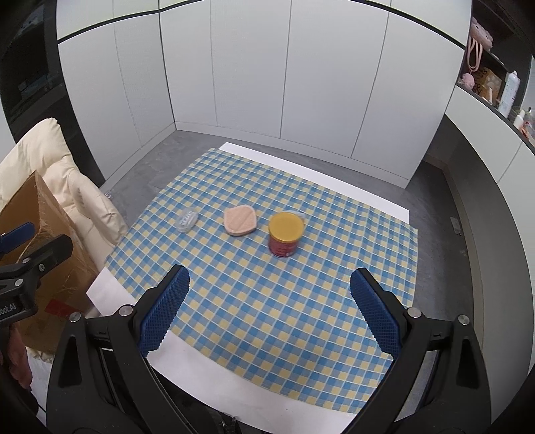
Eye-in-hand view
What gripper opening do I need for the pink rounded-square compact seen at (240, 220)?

Around 6.4 cm, I'd say.

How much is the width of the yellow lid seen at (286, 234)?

roughly 5.6 cm

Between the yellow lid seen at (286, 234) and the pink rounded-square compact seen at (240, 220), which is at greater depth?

The pink rounded-square compact is deeper.

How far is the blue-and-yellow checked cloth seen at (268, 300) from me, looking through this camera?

Depth: 30.6 cm.

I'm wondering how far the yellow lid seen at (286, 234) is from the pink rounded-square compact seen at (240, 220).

Somewhere around 10.6 cm.

